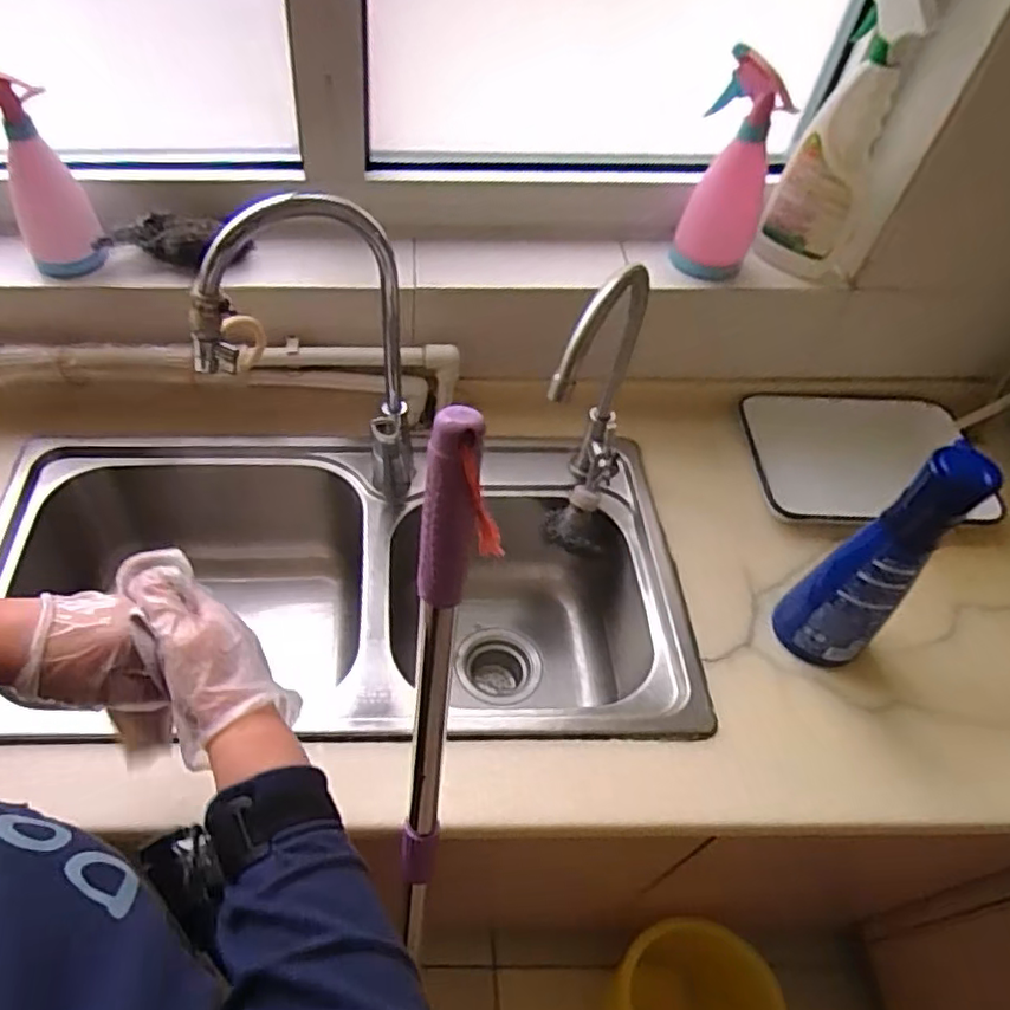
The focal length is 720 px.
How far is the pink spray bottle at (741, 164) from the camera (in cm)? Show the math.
Endpoints: (765, 58), (694, 279)
Physical size ≈ 25.7 cm
Size in pixels = sqrt((765 - 694)^2 + (279 - 58)^2) = 232 px
Distance from the camera = focal length * physical size / size in pixels = 720 * 25.7 / 232 = 79.8 cm
